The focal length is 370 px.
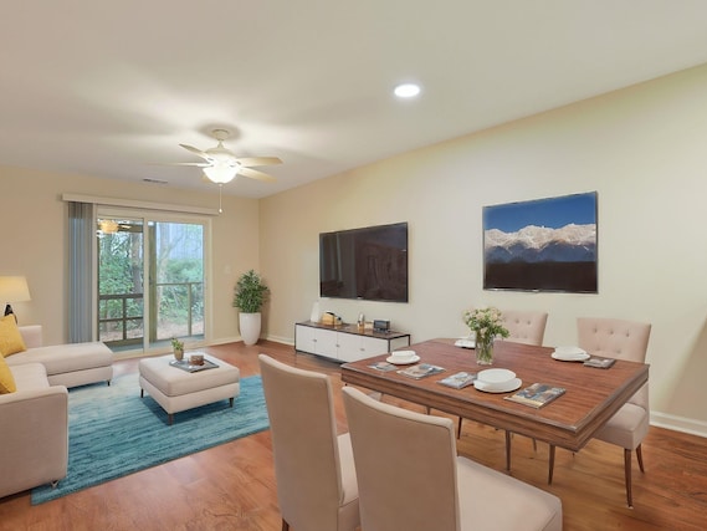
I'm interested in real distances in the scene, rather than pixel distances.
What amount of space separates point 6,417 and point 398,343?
336 cm

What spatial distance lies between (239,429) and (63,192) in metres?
4.46

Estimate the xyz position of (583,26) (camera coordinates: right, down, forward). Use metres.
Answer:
(1.36, -1.41, 2.20)

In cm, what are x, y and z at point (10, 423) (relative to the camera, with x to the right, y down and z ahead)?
(-191, 88, 210)

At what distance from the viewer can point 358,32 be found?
2.23m

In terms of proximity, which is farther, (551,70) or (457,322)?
(457,322)

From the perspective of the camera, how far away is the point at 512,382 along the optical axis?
161cm

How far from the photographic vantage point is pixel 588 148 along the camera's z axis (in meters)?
3.16

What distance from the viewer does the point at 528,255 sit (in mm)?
3488

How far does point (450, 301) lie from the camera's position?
4.10 metres

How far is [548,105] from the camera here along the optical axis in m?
3.25

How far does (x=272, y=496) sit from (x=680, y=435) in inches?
114

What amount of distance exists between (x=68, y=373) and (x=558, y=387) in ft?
14.9

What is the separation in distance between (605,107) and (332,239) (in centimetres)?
355

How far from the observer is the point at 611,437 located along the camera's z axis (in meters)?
1.97

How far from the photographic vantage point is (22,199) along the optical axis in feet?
16.2

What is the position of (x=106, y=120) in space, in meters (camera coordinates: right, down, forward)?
(-2.23, -1.31, 3.40)

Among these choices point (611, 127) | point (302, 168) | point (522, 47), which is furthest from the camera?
point (302, 168)

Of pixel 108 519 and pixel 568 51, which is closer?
pixel 108 519

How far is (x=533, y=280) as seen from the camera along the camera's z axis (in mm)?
3463

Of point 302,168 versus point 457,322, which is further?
point 302,168

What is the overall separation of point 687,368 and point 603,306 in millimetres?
674

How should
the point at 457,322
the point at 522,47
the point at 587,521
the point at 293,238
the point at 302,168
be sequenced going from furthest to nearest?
the point at 293,238
the point at 302,168
the point at 457,322
the point at 522,47
the point at 587,521
